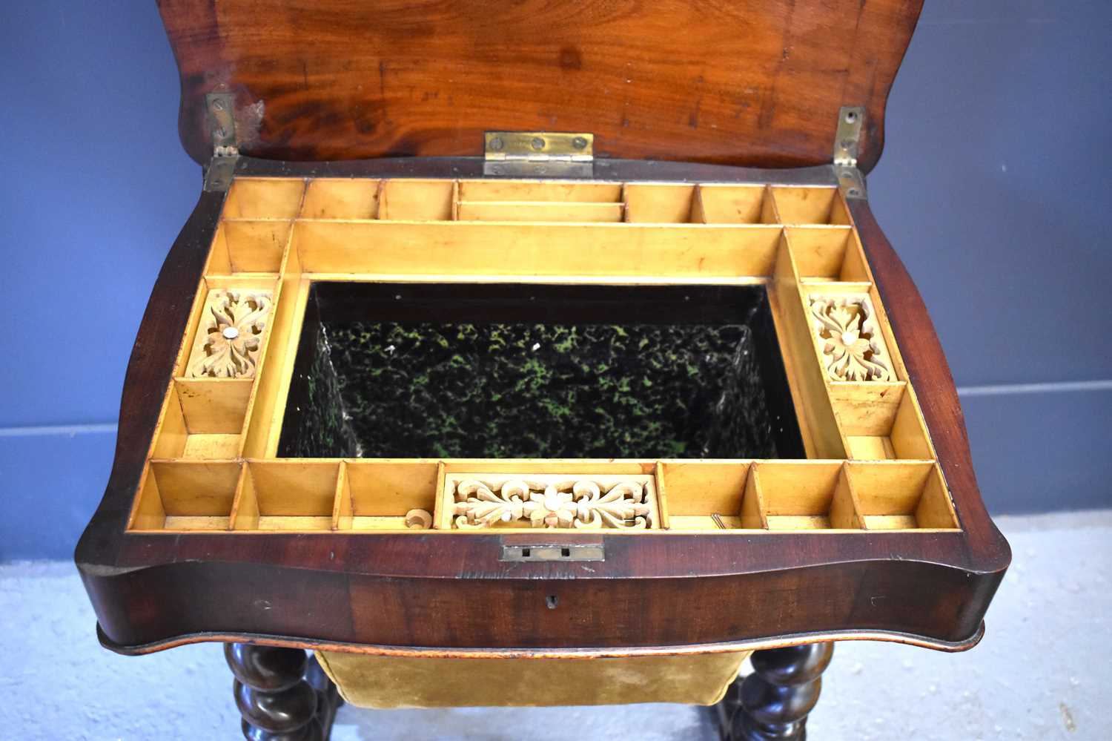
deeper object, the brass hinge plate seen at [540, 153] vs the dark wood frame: The brass hinge plate.
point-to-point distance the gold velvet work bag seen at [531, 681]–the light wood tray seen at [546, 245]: 27.5 cm.
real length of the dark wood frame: 48.9 cm.
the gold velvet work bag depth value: 99.8 cm.
